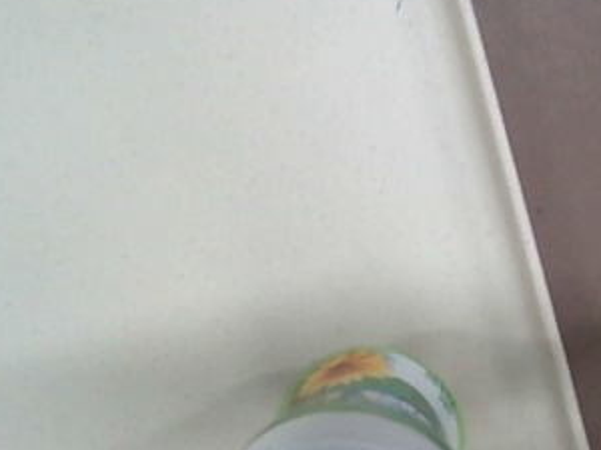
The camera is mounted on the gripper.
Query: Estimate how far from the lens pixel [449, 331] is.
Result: Roughly 21.8 centimetres.
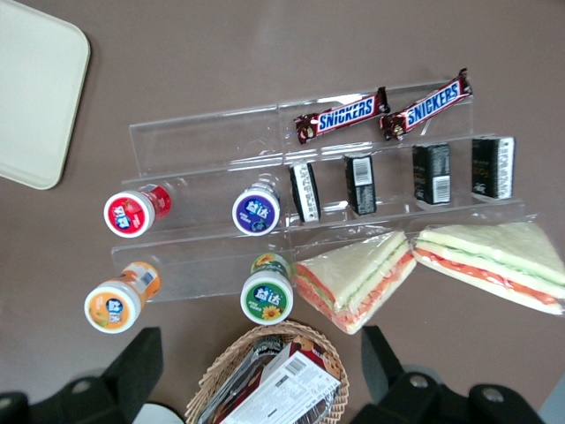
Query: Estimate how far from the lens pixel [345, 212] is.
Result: Roughly 53.6 centimetres.
